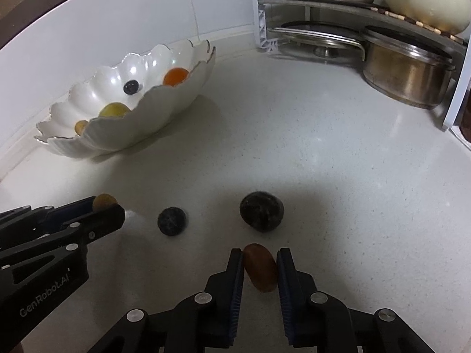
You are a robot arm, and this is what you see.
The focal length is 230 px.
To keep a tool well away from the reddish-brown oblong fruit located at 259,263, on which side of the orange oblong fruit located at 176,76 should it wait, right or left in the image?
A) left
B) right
A)
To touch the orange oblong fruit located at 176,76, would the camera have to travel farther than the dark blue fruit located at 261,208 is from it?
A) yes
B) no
A)
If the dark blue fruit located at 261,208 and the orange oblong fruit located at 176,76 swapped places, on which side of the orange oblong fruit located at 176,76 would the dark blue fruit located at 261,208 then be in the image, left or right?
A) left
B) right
A)
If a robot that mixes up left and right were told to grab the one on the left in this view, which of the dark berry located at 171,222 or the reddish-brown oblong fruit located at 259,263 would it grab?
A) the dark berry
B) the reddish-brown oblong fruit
B)
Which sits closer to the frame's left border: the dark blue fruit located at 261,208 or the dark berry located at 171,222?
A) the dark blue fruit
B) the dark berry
B)
